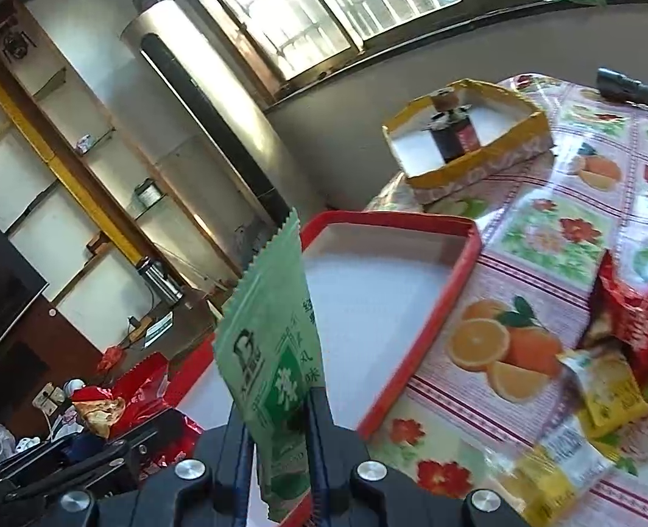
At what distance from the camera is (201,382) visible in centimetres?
33.7

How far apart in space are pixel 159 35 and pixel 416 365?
76.37 inches

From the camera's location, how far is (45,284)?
1.53 metres

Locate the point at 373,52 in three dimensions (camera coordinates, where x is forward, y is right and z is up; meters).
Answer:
(1.511, 0.247, 0.964)

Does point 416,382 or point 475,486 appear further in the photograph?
point 416,382

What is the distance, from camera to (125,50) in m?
1.70

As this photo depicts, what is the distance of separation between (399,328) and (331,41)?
1877mm

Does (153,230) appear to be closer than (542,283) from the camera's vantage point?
No

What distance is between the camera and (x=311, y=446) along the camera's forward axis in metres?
0.09

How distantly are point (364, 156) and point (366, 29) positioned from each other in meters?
0.67

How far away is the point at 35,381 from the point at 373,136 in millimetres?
2230

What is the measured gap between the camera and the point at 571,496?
139 mm

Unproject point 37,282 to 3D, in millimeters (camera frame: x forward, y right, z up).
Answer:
(1498, -1439, -59)

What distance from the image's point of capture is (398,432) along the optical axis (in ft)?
0.74

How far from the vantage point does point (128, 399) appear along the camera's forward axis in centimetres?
17.9

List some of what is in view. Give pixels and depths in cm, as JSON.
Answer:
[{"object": "green packet", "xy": [274, 354], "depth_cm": 9.0}, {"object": "dark can", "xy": [454, 139], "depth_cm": 40.8}]

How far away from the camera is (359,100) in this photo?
1648 mm

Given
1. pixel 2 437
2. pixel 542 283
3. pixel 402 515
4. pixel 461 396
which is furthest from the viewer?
pixel 2 437
